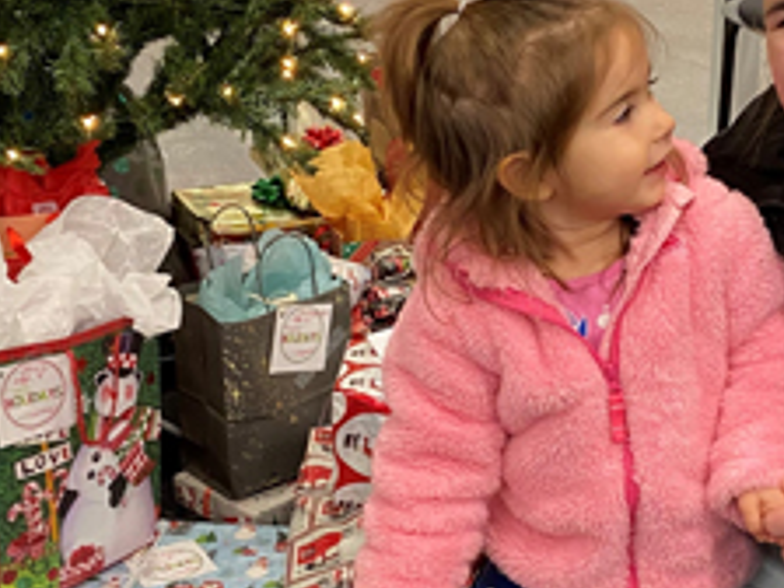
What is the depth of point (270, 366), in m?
2.23
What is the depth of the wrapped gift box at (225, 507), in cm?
227.7
